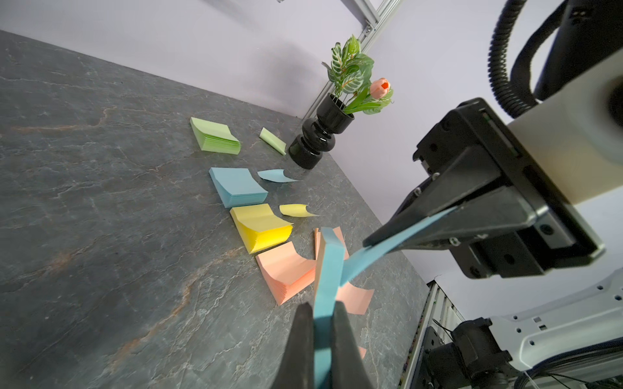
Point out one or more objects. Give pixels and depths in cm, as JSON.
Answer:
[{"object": "black vase", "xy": [316, 141], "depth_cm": 56.6}, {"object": "single blue page", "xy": [398, 236], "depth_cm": 10.5}]

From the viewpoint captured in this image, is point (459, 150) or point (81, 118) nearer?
point (459, 150)

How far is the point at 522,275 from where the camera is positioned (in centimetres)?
11.9

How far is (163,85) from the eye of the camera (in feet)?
1.50

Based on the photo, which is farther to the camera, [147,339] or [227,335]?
[227,335]

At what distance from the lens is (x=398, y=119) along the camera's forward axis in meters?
0.71

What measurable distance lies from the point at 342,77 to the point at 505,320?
535 mm

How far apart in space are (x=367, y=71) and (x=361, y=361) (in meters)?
0.59

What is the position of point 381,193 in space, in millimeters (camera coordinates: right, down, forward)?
(231, 6, 746)

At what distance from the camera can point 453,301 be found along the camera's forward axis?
0.68m

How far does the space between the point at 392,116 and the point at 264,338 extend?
679 mm

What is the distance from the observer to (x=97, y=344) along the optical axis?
187 mm

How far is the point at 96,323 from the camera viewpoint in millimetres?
194

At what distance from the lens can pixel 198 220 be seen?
1.035 ft

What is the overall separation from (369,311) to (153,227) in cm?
38.5

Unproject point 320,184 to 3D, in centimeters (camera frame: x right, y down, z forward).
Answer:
(1.7, -1.8, 61.6)

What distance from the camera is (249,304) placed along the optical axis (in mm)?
288

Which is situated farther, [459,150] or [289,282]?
[289,282]
